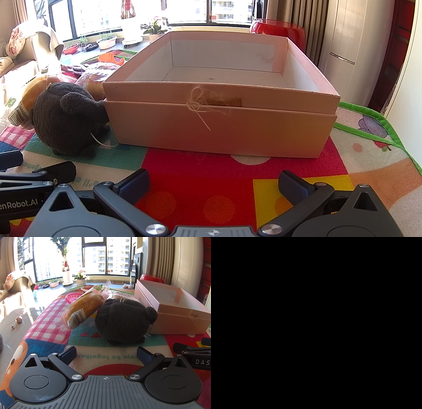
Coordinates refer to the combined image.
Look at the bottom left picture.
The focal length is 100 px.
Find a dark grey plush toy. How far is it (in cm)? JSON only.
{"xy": [123, 320], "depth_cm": 13.2}
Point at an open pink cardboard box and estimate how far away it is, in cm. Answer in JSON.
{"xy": [175, 310], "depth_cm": 14.6}
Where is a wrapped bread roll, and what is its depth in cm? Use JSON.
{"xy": [85, 307], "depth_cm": 14.1}
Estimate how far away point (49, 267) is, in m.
2.522
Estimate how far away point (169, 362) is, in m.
0.077
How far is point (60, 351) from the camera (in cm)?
15.2
